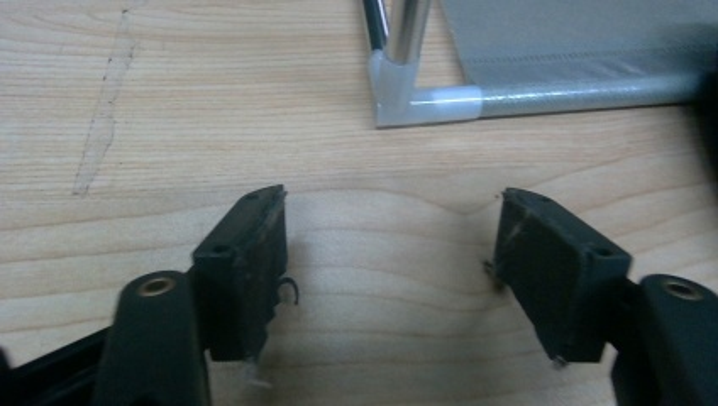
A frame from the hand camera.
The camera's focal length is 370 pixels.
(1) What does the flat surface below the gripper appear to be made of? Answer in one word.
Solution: Wood
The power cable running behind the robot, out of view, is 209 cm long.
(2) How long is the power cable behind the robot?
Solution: 209 cm
(3) Order the point at (371, 388) and the point at (129, 95) by distance to the camera: which is closest? Reply in plain English.
Solution: Looking at the point at (371, 388) and the point at (129, 95), the camera sits closer to the point at (371, 388).
(4) how far between the point at (371, 388) and the spot @ (398, 93)
Reply in plain English.
Solution: The Euclidean distance from the point at (371, 388) to the spot @ (398, 93) measures 8.3 cm.
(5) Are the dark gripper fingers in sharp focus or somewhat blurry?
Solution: Somewhat blurry
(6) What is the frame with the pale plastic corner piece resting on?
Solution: It is resting on a light surface with a wood-grain pattern.
(7) Need depth of the spot @ (398, 93) from the camera. Reply in plain English.
Solution: The z-distance from the camera to the spot @ (398, 93) is 11.2 cm.
(8) Let me know the depth of the point at (161, 246). Reply in plain English.
Solution: The estimated depth of the point at (161, 246) from the camera is 10.5 cm.
